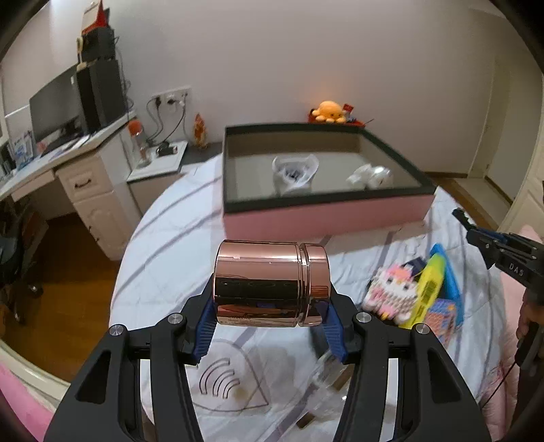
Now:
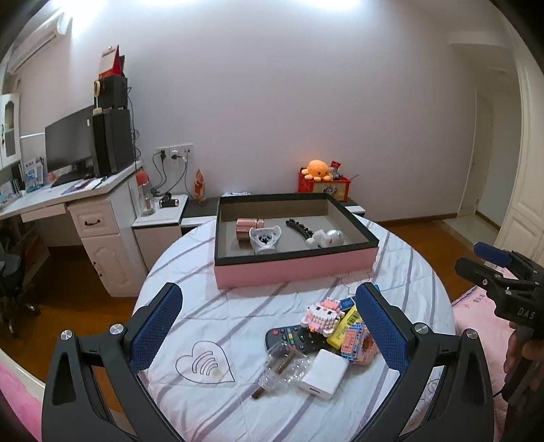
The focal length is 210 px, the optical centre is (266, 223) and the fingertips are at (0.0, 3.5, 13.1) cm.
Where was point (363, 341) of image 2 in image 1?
[446, 329]
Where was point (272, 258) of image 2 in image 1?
[305, 202]
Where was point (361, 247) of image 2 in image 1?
[414, 192]
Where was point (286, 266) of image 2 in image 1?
[324, 214]
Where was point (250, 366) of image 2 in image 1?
[290, 379]
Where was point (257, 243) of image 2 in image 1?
[283, 180]
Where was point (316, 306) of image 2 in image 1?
[386, 277]
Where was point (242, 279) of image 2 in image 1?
[263, 233]
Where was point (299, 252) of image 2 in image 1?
[341, 194]
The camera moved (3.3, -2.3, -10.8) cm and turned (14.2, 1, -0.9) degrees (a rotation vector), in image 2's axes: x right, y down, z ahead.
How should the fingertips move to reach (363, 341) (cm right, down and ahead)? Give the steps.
Same point in image 1: (446, 329)
Lens distortion: too large to triangulate
Estimated depth: about 19.3 cm
Right of the camera: about 11.0 cm
Down from the camera: about 13.4 cm
From the fingertips = (right, down, depth) - fingertips = (11.0, 13.4, 19.3) - (0.0, 3.5, 13.1) = (11.0, 9.9, 6.2) cm
Would closing now pinch that exact spot? no
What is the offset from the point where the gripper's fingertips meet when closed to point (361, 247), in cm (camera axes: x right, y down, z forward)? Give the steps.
Same point in image 1: (414, 192)
Lens distortion: too large to triangulate
Estimated depth: about 32.9 cm
Right of the camera: about 16.0 cm
Down from the camera: about 4.1 cm
From the fingertips = (right, down, depth) - fingertips = (16.0, 4.1, 32.9) - (0.0, 3.5, 13.1) = (16.0, 0.6, 19.8) cm
Would closing now pinch that exact spot? no
